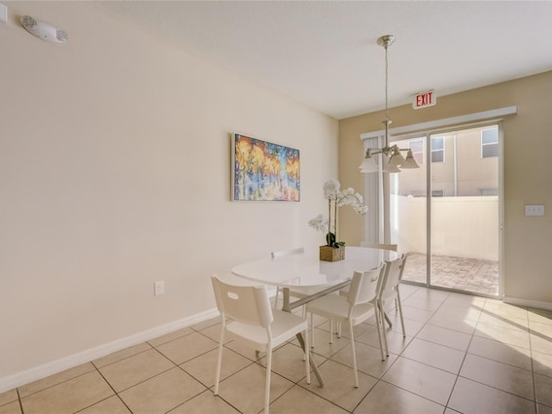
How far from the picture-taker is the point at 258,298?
1440 mm

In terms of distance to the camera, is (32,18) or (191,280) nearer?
(32,18)

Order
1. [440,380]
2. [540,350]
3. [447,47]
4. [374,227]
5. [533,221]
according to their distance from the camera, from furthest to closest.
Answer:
[374,227] > [533,221] > [447,47] > [540,350] > [440,380]

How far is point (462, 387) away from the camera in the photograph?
68.1 inches

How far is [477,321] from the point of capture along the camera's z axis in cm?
272

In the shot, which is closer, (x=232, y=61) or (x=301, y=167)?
(x=232, y=61)

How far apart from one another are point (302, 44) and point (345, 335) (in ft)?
9.05

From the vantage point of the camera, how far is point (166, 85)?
8.59ft

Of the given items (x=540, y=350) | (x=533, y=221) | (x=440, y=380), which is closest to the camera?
(x=440, y=380)

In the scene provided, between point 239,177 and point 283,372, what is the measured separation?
1999 millimetres

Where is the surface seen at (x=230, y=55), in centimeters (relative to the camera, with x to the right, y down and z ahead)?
(-45, -153, 280)

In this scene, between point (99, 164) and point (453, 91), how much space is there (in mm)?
4150

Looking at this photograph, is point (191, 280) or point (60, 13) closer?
point (60, 13)

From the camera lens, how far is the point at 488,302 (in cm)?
322

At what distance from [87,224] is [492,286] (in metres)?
4.54

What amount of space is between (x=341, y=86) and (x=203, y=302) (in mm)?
3052

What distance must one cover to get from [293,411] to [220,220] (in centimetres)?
195

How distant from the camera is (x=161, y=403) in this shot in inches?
66.6

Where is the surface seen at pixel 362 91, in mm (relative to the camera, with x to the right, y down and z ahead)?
(1170, -1541, 3594)

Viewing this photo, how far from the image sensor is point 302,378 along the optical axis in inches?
74.3

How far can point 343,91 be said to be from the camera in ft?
11.9

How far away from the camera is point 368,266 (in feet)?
6.98

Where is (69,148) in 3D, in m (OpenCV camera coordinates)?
(-1.52, -0.43, 2.10)
